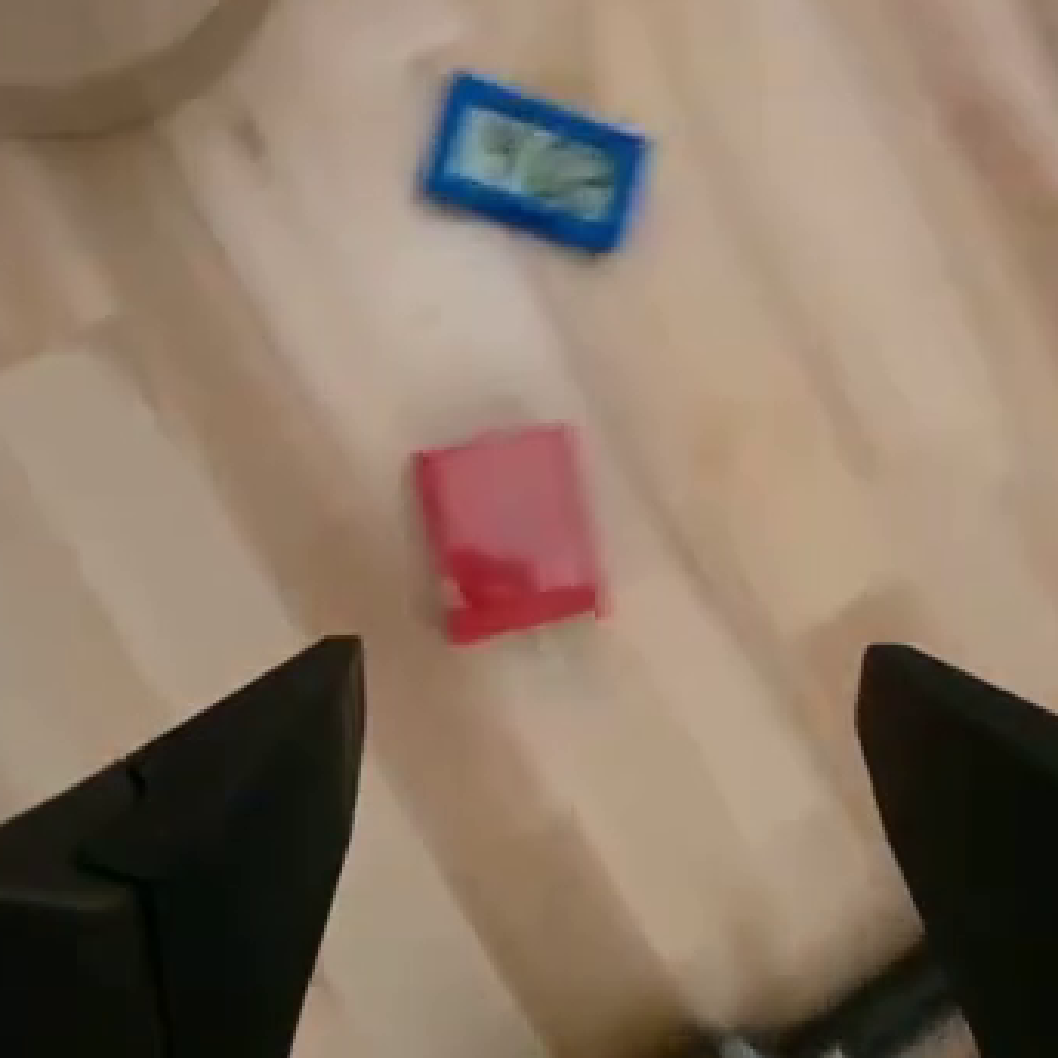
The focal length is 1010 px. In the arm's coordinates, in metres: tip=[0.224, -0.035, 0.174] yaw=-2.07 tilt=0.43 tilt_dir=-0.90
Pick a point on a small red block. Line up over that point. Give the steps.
Small red block: at (513, 532)
Going straight down, the gripper lands at: (454, 597)
Error right in the picture ≈ 0.016 m
Error up in the picture ≈ 0.018 m
Picture right, in the arm's axes = (cos(yaw), sin(yaw)) = (cos(-2.07), sin(-2.07)) = (-0.479, -0.878)
Picture up, in the arm's axes = (-sin(yaw), cos(yaw)) = (0.878, -0.479)
Move = error right × picture right + error up × picture up = 0.016 × (-0.479, -0.878) + 0.018 × (0.878, -0.479) = (0.008, -0.023) m
New position = tip + move = (0.224, -0.035) + (0.008, -0.023) = (0.232, -0.058) m
Distance to move = √(0.008² + (-0.023)²) = 0.024 m
Lined up already (within 0.02 m)? 0.024 ≥ 0.02, so no
